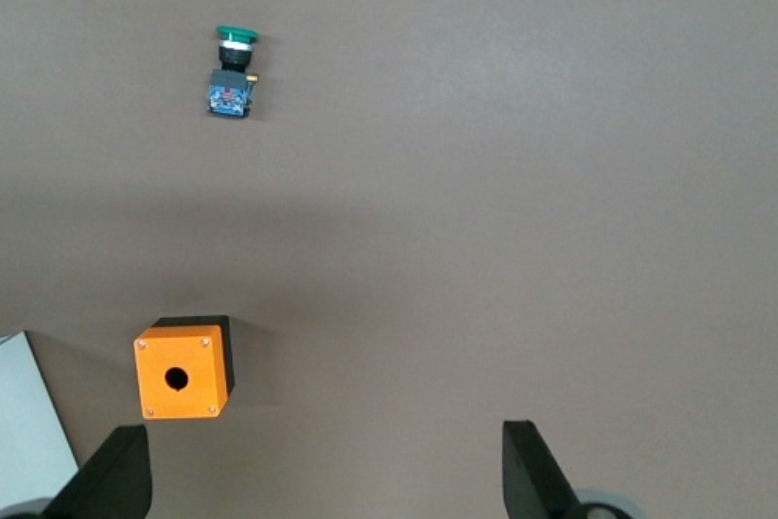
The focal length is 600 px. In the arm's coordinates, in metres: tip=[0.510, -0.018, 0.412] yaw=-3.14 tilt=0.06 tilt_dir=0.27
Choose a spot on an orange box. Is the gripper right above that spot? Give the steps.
Orange box: at (185, 374)
Spot straight below the gripper: (375, 219)
Gap right in the picture ~ -0.176 m
Gap up in the picture ~ -0.137 m
Picture right, in the arm's axes = (cos(yaw), sin(yaw)) = (cos(-3.14), sin(-3.14)) = (-1.000, -0.002)
Picture up, in the arm's axes = (-sin(yaw), cos(yaw)) = (0.002, -1.000)
Move = gap right * picture right + gap up * picture up = -0.176 * (-1.000, -0.002) + (-0.137) * (0.002, -1.000) = (0.176, 0.137) m
Goal = tip + move = (0.510, -0.018) + (0.176, 0.137) = (0.686, 0.119) m
Length of the move = sqrt(0.176**2 + 0.137**2) = 0.223 m
Lined up (within 0.02 m)? 0.223 >= 0.02, so no
